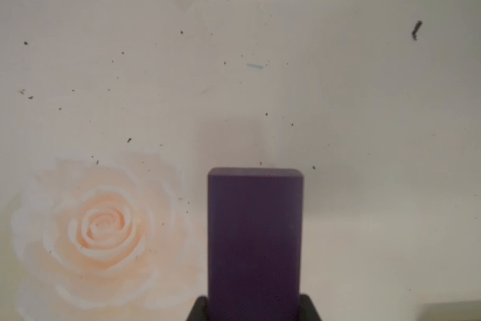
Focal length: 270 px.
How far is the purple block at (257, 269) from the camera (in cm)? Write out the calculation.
Real size ≈ 2.9 cm
Opposite edges: (208, 269), (299, 269)
Size in the image = 299 − 208 = 91 px
Distance from the camera = focal length × real size / size in the image = 270 × 2.9 / 91 = 8.6 cm
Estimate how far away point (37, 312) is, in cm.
14.3
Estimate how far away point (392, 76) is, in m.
0.14
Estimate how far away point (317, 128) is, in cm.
14.3
